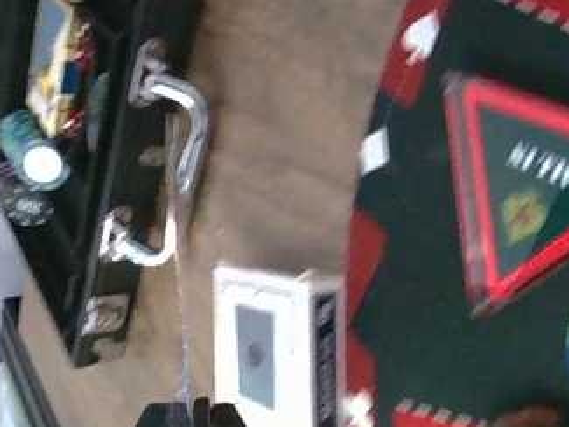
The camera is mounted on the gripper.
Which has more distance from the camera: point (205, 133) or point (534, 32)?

It's point (205, 133).

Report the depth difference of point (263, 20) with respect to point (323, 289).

It's 42 millimetres deeper.

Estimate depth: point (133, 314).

I'd estimate 416 millimetres.

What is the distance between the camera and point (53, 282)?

The camera is 466 millimetres from point (53, 282).

